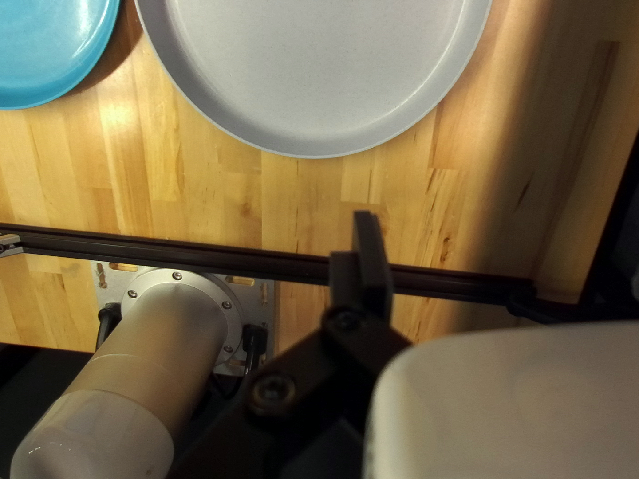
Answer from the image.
Question: Depth of the spot at pixel (193, 294) from the viewer?
Answer: 44.5cm.

Question: the spot at pixel (259, 85) further from lens than the spot at pixel (108, 402)
Answer: Yes.

Question: Could you estimate how far the spot at pixel (184, 32) is from the camera?
Answer: 36.1cm.

